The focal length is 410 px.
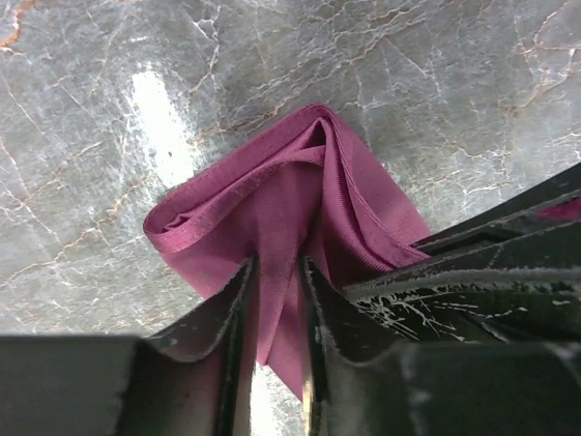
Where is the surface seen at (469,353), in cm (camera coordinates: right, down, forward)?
(1.5, 1.1, 3.4)

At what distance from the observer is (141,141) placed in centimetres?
14.2

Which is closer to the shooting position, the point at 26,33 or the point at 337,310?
the point at 337,310

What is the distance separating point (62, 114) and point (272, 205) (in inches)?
3.09

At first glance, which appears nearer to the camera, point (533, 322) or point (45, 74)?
point (533, 322)

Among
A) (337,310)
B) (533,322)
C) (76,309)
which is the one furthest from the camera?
(76,309)

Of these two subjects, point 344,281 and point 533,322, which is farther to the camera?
point 344,281

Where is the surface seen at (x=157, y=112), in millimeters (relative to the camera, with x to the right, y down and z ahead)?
(-46, -36, 139)

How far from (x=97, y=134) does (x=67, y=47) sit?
29mm

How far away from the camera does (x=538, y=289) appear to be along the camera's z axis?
0.207ft

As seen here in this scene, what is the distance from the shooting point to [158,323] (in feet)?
0.574

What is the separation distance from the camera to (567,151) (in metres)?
0.158

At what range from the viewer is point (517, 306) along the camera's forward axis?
0.070m

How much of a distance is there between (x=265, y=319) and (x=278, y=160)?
0.213 ft

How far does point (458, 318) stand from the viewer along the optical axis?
3.29 inches

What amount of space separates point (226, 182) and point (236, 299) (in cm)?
5.1

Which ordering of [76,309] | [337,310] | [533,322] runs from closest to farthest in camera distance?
[533,322] → [337,310] → [76,309]

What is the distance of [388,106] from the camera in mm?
145

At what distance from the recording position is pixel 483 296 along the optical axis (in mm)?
74

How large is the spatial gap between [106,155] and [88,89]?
0.023 m

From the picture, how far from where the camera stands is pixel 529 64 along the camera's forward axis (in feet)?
0.468

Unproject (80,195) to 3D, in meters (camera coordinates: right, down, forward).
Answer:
(-0.078, -0.008, 0.148)

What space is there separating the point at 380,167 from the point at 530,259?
8.7 centimetres
